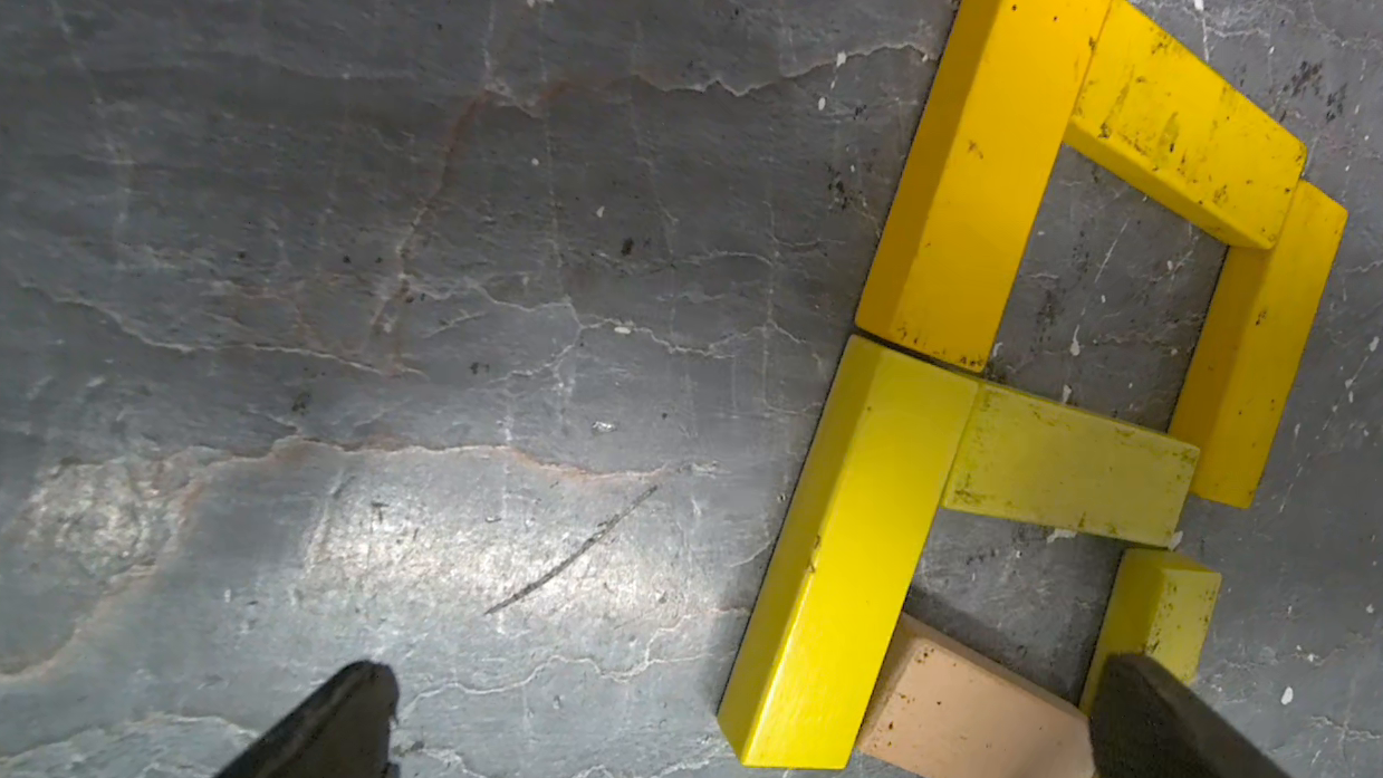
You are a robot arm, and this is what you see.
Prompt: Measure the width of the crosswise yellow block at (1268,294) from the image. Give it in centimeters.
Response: 3.2 centimeters

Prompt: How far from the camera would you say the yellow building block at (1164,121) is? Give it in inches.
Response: 7.3 inches

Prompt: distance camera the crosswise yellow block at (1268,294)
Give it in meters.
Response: 0.216 meters

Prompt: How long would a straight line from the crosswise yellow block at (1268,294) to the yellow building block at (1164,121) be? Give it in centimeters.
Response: 7.0 centimeters

